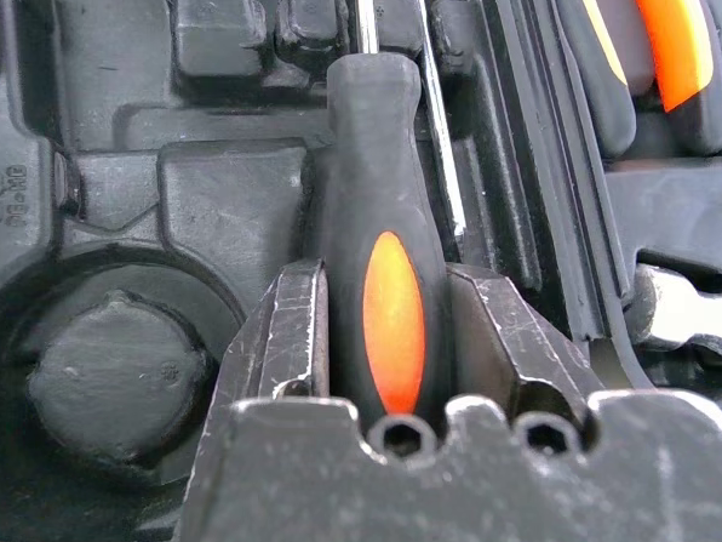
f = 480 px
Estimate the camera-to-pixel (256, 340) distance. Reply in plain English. 6.6 centimetres from the camera.
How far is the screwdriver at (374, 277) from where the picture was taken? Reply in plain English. Depth: 8.0 centimetres.
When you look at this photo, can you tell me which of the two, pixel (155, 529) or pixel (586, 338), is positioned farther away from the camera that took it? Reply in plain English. It's pixel (586, 338).
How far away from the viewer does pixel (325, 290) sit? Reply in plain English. It's 8.3 centimetres away.
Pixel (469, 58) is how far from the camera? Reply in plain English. 13.4 centimetres from the camera.
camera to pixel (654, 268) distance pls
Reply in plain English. Depth: 13.4 centimetres.
